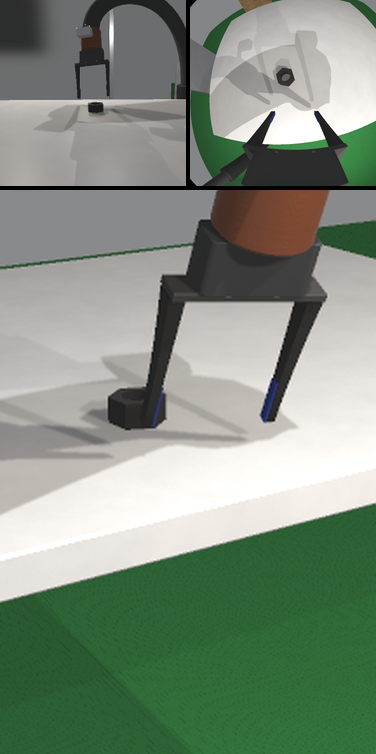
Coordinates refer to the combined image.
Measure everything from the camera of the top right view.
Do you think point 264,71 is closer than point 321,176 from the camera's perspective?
No

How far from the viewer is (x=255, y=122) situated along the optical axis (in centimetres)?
21.4

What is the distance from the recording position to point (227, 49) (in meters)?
0.301

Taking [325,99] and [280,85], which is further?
[280,85]

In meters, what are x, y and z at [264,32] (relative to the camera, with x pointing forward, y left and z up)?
(0.258, 0.077, 0.228)

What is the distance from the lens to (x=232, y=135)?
0.230 metres

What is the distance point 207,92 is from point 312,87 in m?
1.419

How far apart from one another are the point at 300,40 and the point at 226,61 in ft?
0.976

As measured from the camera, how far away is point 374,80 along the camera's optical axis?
143 millimetres

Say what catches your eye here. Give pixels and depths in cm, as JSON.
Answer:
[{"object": "nut", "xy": [283, 72], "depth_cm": 20.2}]

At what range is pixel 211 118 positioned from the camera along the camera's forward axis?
271mm

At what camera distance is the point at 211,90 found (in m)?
0.291

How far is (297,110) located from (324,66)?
0.132m

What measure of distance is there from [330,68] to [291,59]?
108mm

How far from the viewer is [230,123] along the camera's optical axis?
237 mm

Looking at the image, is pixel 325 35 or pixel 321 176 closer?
pixel 321 176

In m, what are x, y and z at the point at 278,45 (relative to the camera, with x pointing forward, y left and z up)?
(0.231, 0.017, 0.145)

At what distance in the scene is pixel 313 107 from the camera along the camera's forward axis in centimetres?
18.4
